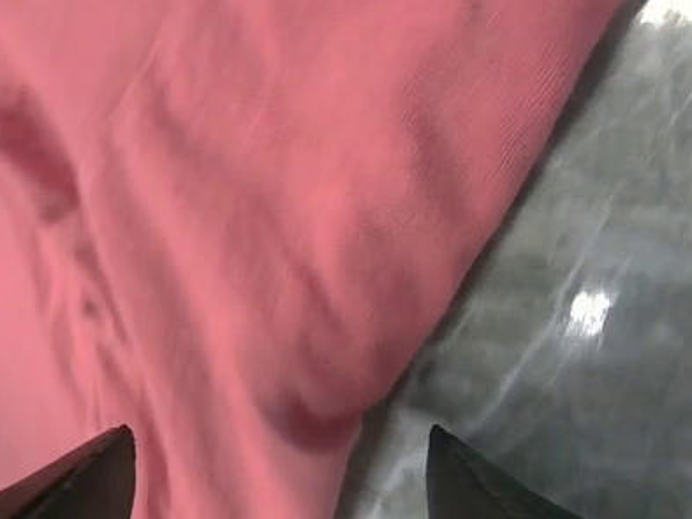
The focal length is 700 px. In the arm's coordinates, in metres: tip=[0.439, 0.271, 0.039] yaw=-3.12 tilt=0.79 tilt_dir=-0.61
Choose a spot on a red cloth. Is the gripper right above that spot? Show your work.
Red cloth: at (240, 160)
Where the gripper would land: (327, 415)
Offset right in the image ~ -0.024 m
Offset up in the image ~ 0.056 m
Image right, in the arm's axes = (cos(yaw), sin(yaw)) = (cos(-3.12), sin(-3.12)) = (-1.000, -0.022)
Image up, in the arm's axes = (-sin(yaw), cos(yaw)) = (0.022, -1.000)
Move = offset right * image right + offset up * image up = -0.024 * (-1.000, -0.022) + 0.056 * (0.022, -1.000) = (0.025, -0.055) m
Target = tip + move = (0.439, 0.271) + (0.025, -0.055) = (0.464, 0.216) m
Distance to move = sqrt(0.025**2 + (-0.055)**2) = 0.060 m
Lined up (within 0.02 m)? 0.060 >= 0.02, so no
